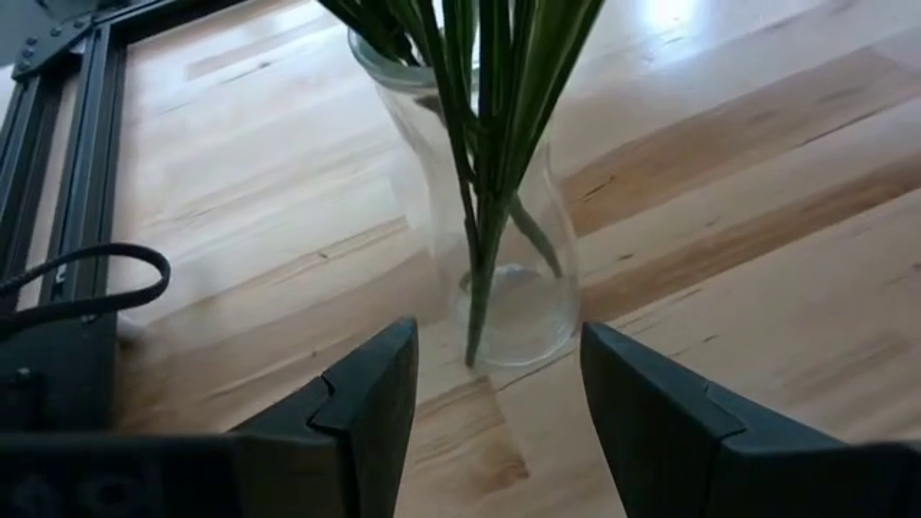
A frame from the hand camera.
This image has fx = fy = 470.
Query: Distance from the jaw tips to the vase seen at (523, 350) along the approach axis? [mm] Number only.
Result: 80
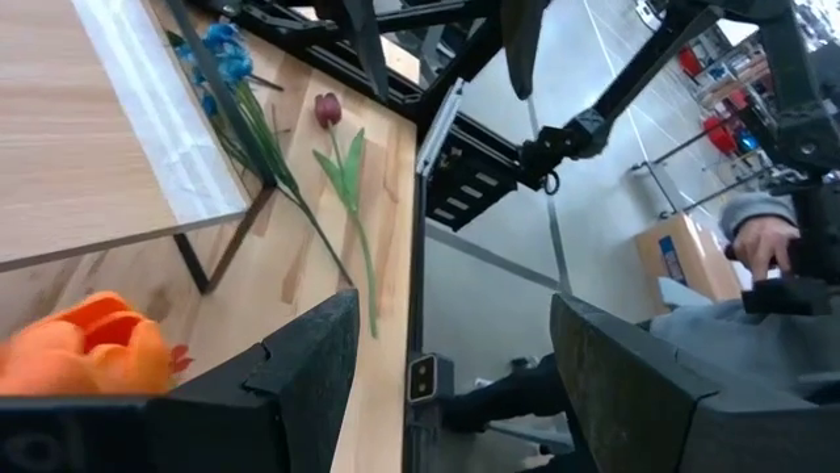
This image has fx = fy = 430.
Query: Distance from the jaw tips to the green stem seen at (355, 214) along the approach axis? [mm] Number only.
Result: 414
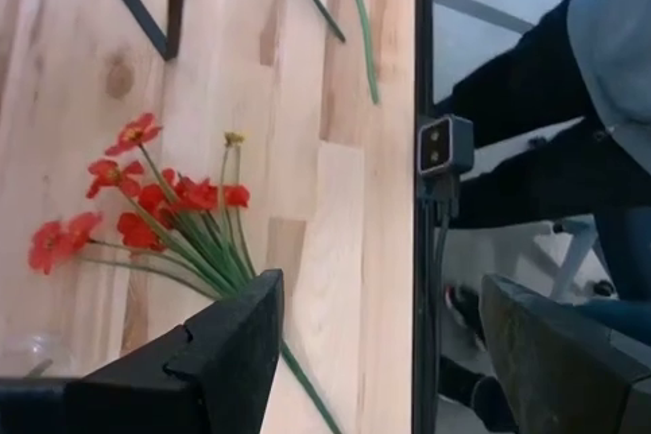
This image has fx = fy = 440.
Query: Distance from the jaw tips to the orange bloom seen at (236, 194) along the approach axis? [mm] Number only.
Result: 209
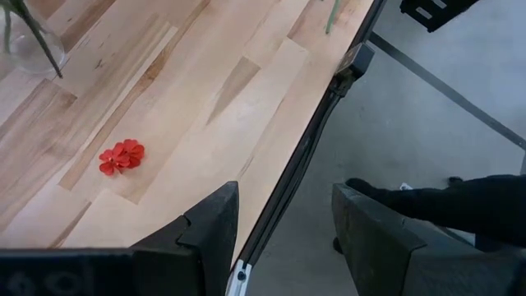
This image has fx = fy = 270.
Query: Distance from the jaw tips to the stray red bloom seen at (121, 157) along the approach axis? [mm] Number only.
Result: 198
